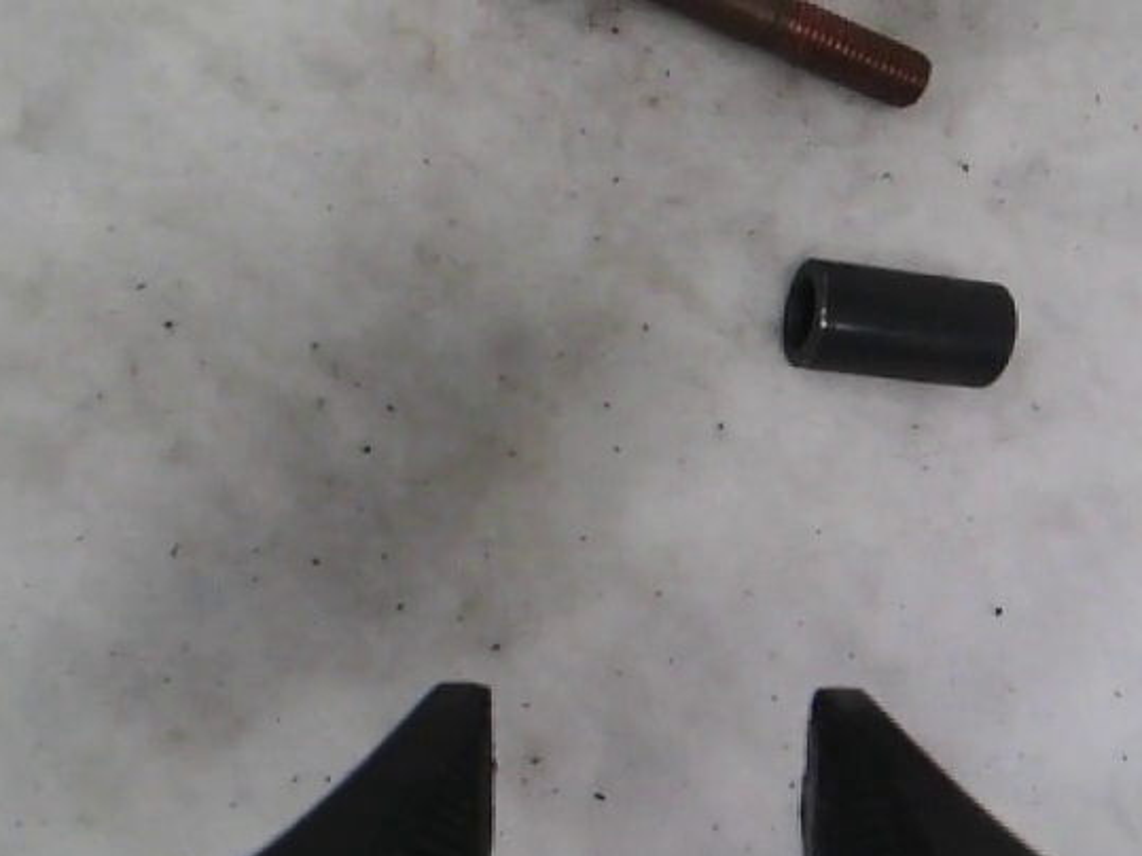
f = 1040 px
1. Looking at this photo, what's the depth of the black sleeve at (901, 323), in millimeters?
164 millimeters
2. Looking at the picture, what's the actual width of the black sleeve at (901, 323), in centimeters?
1.7 centimeters
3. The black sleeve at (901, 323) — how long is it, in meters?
0.037 meters
